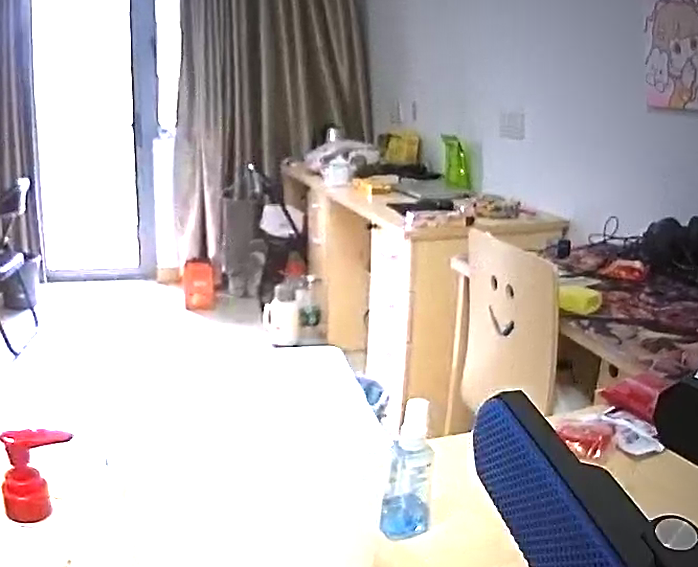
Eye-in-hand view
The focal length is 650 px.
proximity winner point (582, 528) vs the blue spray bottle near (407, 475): Point (582, 528)
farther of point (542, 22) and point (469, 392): Point (542, 22)
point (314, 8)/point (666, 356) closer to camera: Point (666, 356)
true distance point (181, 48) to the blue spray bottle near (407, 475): 333 cm
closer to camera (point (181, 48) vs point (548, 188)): Point (548, 188)
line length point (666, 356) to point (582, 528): 95 cm
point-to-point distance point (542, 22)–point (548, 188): 54 cm
